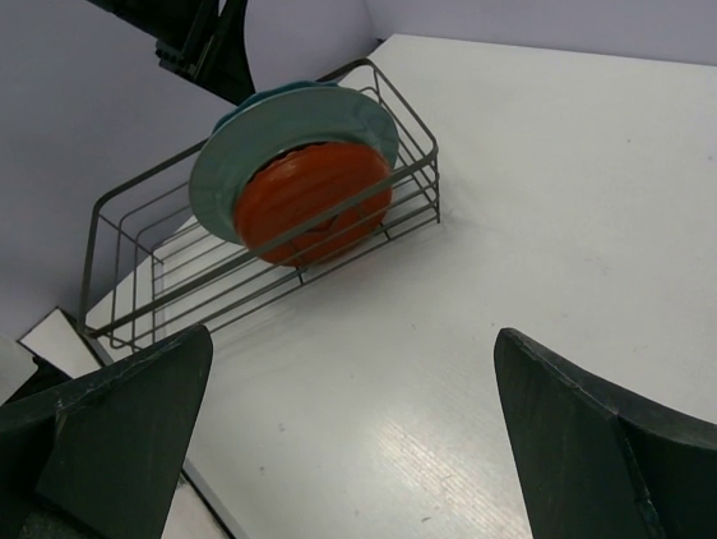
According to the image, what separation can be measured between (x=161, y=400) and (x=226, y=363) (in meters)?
0.454

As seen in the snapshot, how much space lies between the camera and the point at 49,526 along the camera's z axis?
7.6 cm

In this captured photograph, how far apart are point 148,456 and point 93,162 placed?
0.694m

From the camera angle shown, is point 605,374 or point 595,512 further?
point 605,374

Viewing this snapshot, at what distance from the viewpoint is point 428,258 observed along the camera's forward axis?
540 mm

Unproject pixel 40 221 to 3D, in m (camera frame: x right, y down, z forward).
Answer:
(-0.428, -0.064, 0.677)

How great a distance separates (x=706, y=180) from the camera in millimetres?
472

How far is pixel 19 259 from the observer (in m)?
0.679

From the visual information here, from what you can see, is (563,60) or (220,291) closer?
(220,291)

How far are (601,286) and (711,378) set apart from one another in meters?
0.113

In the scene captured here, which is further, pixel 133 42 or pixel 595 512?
pixel 133 42

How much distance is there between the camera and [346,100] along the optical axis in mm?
449

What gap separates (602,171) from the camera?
0.526 meters

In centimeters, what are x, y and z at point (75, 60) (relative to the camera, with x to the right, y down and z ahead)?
(-35.8, -26.4, 63.9)

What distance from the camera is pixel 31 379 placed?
1.393 ft

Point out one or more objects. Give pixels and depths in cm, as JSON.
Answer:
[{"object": "rack", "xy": [143, 265], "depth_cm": 73.3}, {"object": "larger grey-teal plate", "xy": [223, 176], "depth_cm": 45.8}]

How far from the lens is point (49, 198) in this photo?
26.56 inches

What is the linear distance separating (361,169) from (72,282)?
0.508 meters
